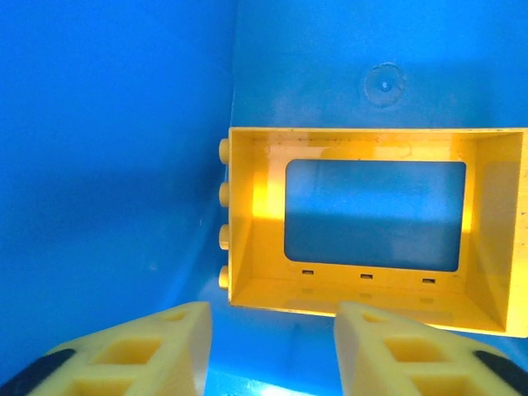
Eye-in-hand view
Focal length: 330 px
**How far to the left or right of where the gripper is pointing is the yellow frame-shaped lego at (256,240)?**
0.7 centimetres left

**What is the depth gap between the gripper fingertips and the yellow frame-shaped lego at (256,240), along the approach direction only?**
5.1 centimetres

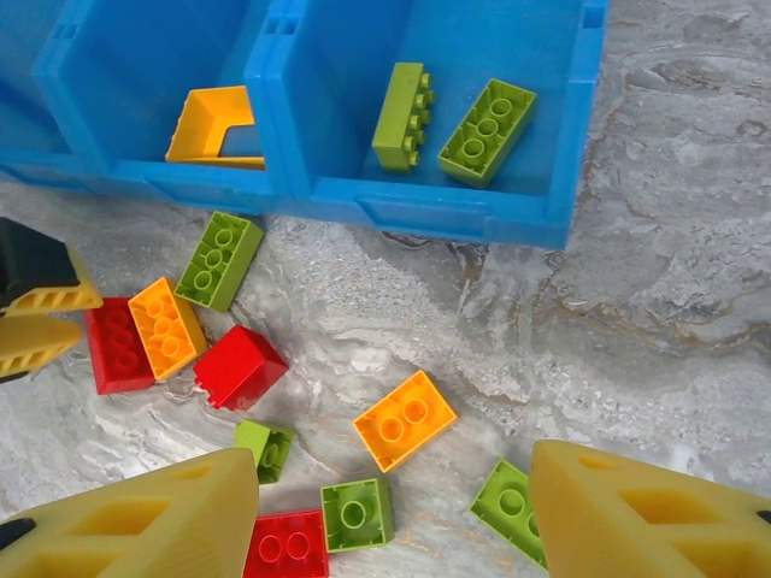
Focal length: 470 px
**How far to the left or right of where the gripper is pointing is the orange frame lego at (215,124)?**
13.4 centimetres left

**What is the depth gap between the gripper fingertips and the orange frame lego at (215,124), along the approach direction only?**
31.7 centimetres

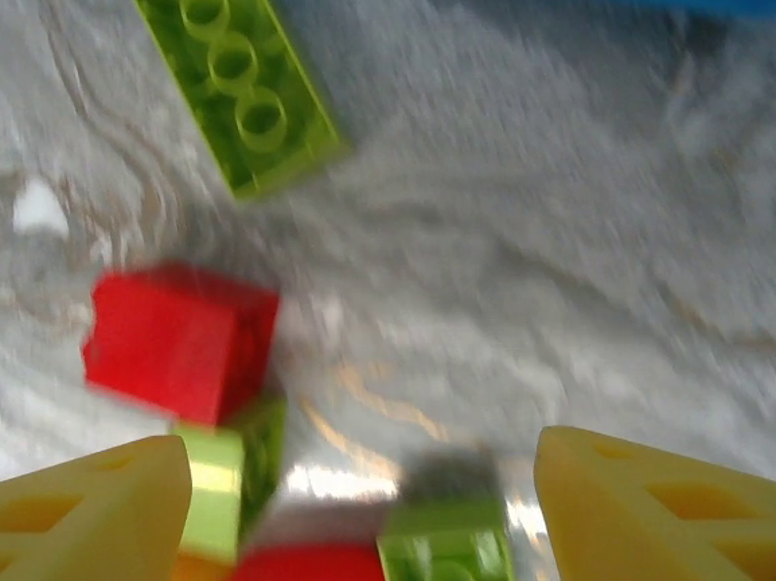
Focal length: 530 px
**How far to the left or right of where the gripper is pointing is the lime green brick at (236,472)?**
3.0 centimetres left

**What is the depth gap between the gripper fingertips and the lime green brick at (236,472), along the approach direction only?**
2.5 centimetres

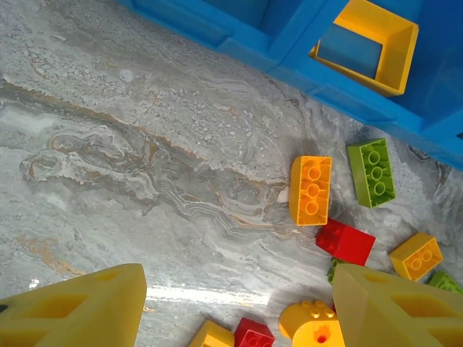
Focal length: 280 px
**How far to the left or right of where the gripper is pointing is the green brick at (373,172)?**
13.6 centimetres right

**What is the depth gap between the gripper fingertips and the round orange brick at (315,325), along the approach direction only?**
10.9 centimetres

